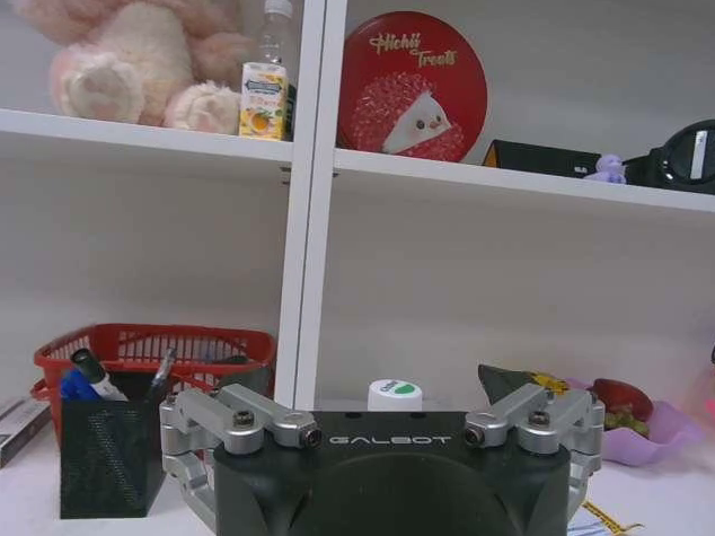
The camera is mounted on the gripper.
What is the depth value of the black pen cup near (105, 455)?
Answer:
35.8 cm
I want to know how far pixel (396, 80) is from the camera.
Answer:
55.7 cm
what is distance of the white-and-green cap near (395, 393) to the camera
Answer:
24.7 cm
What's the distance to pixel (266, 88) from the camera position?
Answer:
41.7 cm
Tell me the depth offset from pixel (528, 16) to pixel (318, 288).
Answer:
-24.5 cm
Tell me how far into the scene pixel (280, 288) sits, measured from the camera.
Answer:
62.5 cm
